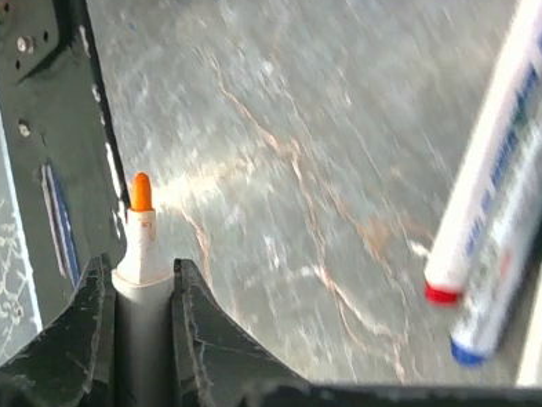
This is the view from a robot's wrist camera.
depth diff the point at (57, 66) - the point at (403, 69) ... 5 inches
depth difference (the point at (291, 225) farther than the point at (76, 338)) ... 6 inches
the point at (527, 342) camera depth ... 7 inches
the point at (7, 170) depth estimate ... 15 inches
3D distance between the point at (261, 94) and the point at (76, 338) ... 7 inches
